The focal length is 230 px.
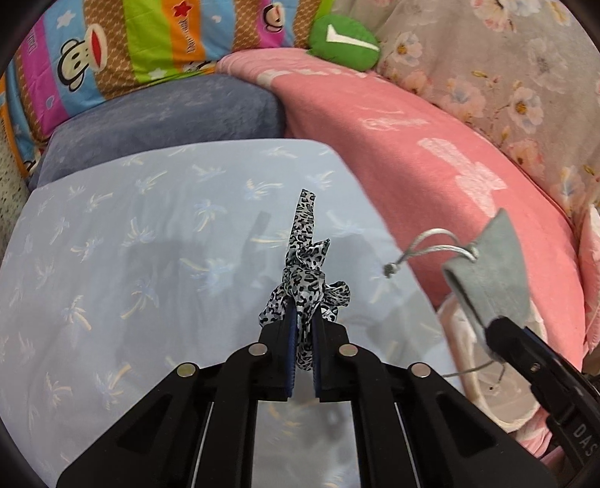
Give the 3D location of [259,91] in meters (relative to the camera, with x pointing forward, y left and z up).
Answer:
(0.568, 0.120, 0.442)

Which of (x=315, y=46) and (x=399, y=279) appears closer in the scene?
(x=399, y=279)

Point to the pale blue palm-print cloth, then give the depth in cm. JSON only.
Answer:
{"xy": [130, 244], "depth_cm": 21.5}

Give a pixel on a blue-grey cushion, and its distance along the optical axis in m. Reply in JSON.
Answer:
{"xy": [168, 118], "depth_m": 0.428}

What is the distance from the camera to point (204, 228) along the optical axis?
24.6cm

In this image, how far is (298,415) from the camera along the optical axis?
152 mm

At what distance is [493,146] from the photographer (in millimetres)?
628

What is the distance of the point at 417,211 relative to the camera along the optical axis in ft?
1.26

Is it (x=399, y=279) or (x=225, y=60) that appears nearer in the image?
(x=399, y=279)

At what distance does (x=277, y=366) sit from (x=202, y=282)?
6.40 inches

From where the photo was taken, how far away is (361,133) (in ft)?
1.35

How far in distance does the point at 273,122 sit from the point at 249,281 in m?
0.56

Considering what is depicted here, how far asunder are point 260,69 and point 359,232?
0.65 metres

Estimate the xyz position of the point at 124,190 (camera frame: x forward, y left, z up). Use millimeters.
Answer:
(259, 251, 76)

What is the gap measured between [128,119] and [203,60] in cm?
45.1

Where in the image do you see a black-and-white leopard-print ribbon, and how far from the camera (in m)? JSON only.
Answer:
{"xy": [307, 259], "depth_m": 0.134}

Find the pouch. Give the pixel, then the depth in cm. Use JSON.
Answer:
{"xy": [491, 270], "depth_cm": 9.3}

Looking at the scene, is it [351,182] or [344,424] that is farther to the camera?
[351,182]

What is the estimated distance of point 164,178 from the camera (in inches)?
11.13

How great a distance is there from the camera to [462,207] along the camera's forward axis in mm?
316

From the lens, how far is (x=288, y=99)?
20.94 inches
